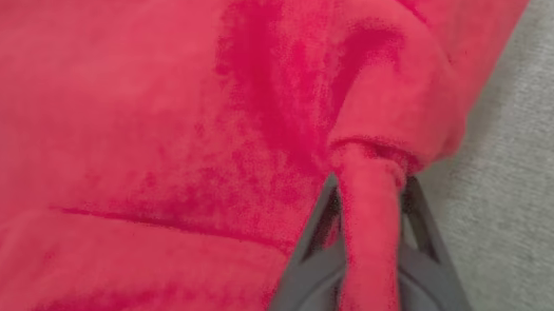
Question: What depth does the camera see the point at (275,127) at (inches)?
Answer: It's roughly 4.9 in from the lens.

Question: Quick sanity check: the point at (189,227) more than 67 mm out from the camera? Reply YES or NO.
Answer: YES

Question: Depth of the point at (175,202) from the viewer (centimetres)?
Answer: Estimated at 13.2 cm.

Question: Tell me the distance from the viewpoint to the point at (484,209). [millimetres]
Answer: It's about 120 mm away.

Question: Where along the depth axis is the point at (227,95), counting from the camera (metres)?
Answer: Estimated at 0.127 m.

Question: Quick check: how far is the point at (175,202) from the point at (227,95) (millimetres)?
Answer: I'd say 29 mm.

